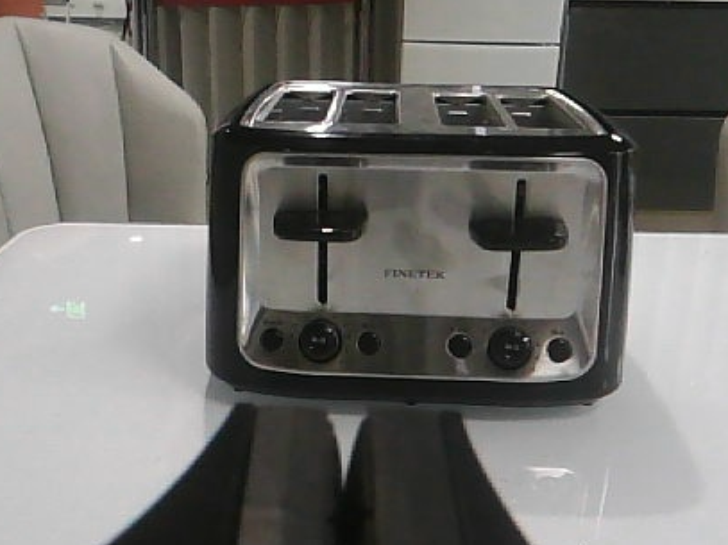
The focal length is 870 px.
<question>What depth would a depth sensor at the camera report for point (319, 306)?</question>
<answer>Estimated at 53.6cm.</answer>
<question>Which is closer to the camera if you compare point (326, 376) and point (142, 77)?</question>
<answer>Looks like point (326, 376).</answer>
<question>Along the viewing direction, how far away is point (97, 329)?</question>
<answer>The depth is 66.5cm.</answer>
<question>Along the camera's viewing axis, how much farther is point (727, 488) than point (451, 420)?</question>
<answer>Around 36.5cm, I think.</answer>
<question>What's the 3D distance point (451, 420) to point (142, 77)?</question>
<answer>My estimate is 157.9cm.</answer>
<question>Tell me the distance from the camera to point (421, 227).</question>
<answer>The depth is 51.8cm.</answer>
